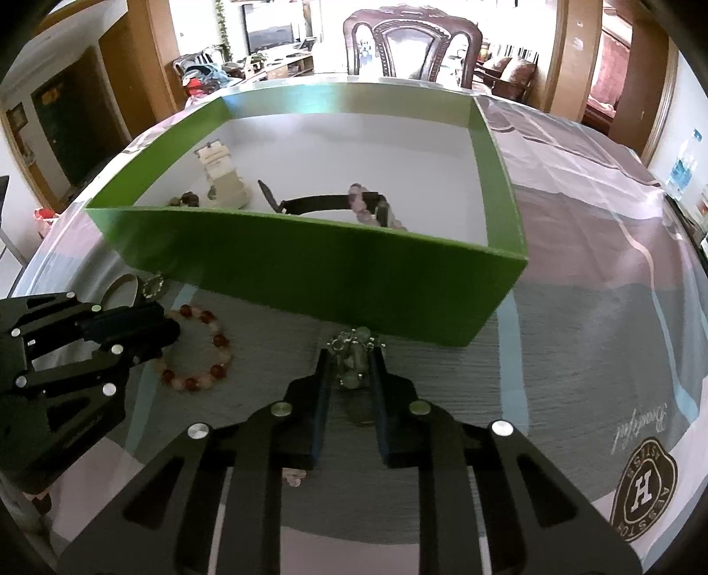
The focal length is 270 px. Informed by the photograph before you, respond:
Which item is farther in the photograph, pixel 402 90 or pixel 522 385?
pixel 402 90

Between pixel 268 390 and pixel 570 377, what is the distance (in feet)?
0.564

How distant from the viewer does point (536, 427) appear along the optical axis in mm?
104

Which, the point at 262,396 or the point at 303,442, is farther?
the point at 262,396

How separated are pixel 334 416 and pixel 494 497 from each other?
0.085m

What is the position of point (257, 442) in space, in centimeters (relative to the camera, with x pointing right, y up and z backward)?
(-2.5, -4.1, -6.1)

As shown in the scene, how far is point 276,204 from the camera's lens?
0.605 feet

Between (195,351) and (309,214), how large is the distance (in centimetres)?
12.1

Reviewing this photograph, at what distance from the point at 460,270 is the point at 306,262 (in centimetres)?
5.8

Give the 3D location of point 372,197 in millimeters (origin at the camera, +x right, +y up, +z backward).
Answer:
(13, 52, -152)

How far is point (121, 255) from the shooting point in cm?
16.8

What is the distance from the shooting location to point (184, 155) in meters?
0.216

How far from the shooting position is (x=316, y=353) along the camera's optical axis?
0.137 m

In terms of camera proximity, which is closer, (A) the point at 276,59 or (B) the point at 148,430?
(B) the point at 148,430

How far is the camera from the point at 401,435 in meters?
0.070

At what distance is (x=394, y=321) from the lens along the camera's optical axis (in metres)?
0.126

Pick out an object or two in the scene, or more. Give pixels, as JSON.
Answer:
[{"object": "pink bead bracelet", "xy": [360, 204]}, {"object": "wooden chair", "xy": [411, 40]}, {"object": "printed crest", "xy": [644, 486]}, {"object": "table", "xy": [597, 332]}]

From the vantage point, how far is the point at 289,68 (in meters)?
3.047
